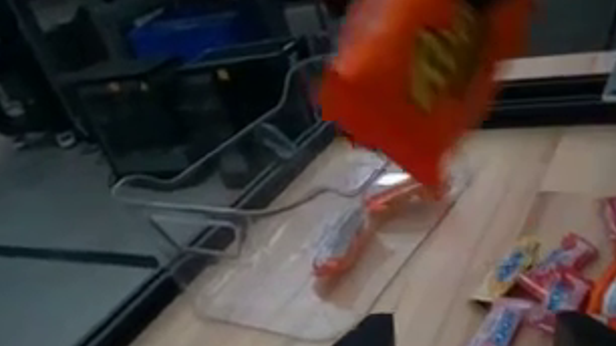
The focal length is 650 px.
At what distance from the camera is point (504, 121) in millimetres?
606

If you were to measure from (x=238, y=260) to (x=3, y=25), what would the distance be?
3.648 metres

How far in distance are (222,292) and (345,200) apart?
5.42 inches

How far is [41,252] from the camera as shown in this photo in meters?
2.766

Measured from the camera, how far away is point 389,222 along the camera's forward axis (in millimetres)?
508

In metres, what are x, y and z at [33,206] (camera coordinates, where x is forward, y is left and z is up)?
(3.266, 1.268, -0.165)

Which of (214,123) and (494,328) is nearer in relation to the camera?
(494,328)

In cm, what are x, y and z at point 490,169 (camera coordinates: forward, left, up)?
(53.8, -15.4, 0.3)

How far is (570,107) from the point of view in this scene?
1.849 ft

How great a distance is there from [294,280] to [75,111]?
321.5 cm

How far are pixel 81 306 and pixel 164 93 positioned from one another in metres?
0.967

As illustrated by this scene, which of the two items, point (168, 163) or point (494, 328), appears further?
point (168, 163)

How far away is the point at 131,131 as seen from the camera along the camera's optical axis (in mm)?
3014

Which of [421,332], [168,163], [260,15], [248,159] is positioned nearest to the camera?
[421,332]

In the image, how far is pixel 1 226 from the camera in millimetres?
3148

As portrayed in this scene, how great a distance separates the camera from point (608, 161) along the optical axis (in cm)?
49.2

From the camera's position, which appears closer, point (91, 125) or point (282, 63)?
point (282, 63)

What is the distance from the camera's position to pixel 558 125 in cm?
57.2

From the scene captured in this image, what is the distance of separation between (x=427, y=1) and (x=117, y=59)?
341.3 cm

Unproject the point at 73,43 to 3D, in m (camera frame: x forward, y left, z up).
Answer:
(3.744, 1.220, 0.678)

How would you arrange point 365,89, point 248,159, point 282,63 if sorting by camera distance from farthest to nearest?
1. point 282,63
2. point 248,159
3. point 365,89

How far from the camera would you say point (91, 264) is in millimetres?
2532

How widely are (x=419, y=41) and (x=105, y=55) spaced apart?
144.63 inches
